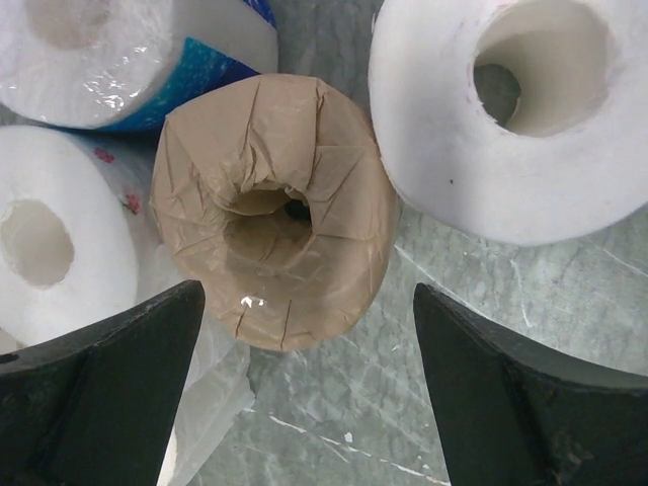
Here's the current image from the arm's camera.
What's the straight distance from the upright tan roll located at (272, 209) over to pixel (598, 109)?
4.8 inches
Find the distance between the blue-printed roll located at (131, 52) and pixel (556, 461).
6.9 inches
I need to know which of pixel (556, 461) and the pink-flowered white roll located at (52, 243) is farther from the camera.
the pink-flowered white roll located at (52, 243)
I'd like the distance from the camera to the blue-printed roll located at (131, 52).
5.8 inches
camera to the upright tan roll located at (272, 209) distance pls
6.9 inches
